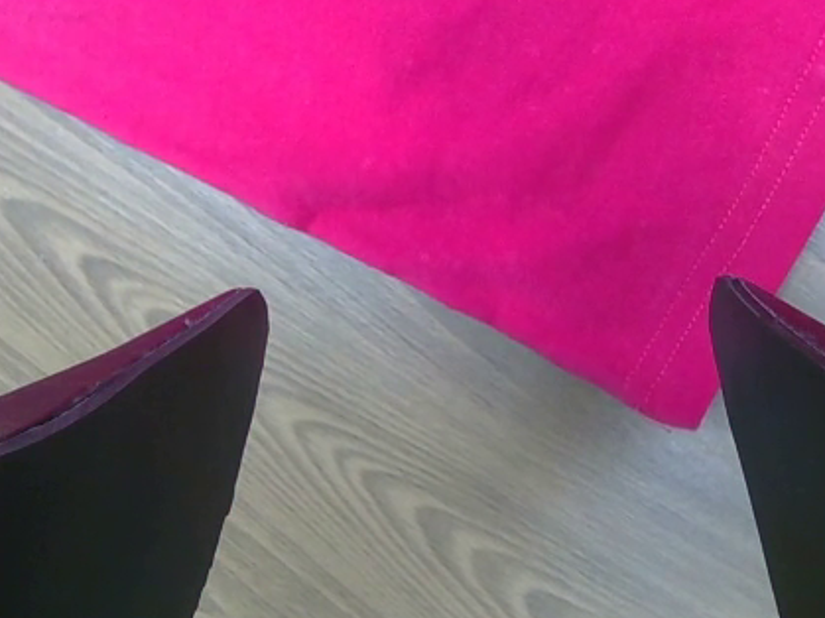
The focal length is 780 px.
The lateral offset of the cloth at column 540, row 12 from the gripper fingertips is 0.5 in right.
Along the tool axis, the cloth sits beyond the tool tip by 3.7 in.
